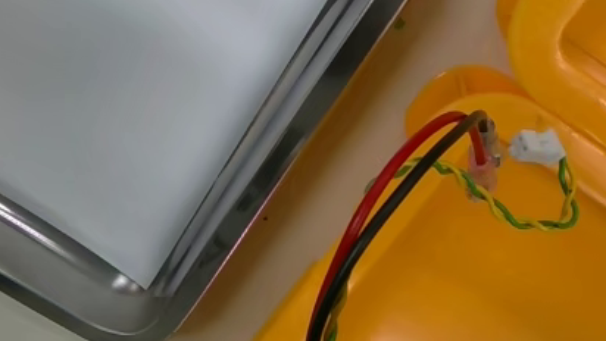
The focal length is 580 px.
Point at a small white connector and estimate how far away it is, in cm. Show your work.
Location: (547, 147)
Endpoints: (509, 147), (562, 147)
Apparent span = 562 - 509 = 53 px
Physical span ≈ 1.5 cm
Distance = focal length · physical span / apparent span = 580 · 1.5 / 53 = 16.4 cm
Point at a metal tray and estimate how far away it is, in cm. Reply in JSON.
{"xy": [8, 247], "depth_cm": 28.0}
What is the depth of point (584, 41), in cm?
22.9
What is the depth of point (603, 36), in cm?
22.8
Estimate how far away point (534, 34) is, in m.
0.168
